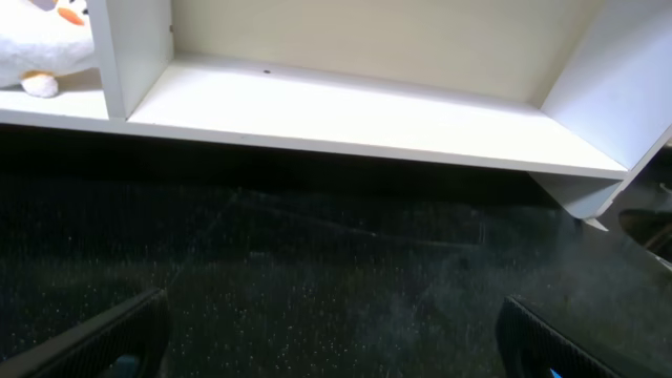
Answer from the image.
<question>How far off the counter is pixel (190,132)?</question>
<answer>~3.4 inches</answer>
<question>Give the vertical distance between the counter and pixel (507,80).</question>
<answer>~4.7 inches</answer>
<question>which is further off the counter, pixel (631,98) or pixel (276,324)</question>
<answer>pixel (631,98)</answer>
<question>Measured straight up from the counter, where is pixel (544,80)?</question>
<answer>~5.1 inches</answer>
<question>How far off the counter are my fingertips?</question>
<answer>~6.0 inches</answer>
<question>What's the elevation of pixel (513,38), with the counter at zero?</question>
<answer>~7.0 inches</answer>
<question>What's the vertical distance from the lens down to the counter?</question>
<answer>~9.3 inches</answer>
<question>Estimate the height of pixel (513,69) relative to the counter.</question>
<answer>~5.4 inches</answer>
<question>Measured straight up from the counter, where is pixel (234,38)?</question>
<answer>~4.5 inches</answer>
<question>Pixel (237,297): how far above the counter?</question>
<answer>~0.0 inches</answer>
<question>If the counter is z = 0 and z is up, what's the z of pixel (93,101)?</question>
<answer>~3.5 inches</answer>
